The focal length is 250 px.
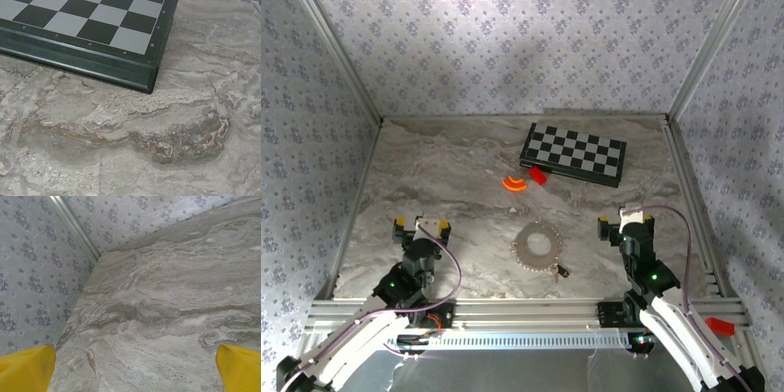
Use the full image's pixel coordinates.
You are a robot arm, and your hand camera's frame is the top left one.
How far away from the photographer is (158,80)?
31.1cm

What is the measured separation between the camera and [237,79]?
1.084 feet

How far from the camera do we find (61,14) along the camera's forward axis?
31.1 centimetres

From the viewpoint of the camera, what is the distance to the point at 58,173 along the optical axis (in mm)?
218

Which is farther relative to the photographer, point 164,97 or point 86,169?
point 164,97

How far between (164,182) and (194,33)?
0.25m

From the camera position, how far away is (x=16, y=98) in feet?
0.88

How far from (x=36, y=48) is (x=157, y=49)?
0.462 feet

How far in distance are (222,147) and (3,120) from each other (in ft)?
0.74

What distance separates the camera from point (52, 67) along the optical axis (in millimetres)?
305

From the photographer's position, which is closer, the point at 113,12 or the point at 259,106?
the point at 259,106

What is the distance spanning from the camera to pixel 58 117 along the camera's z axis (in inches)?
10.15

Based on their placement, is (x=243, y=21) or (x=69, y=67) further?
(x=243, y=21)

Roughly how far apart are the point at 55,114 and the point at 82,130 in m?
0.04

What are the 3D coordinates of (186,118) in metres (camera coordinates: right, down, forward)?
(0.062, 0.023, 0.277)

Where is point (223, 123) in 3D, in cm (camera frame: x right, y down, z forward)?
(10.3, 2.9, 27.7)

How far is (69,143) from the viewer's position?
23.9 centimetres
